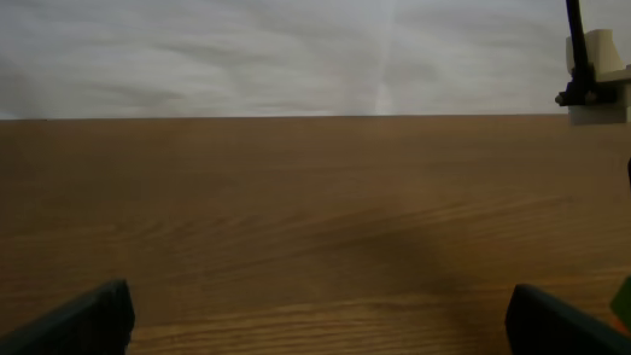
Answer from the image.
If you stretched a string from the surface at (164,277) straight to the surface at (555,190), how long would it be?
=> 48.1 cm
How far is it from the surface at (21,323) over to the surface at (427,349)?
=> 30.0 cm
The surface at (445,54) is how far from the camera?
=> 63.6 cm
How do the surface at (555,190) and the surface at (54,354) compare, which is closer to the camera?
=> the surface at (54,354)
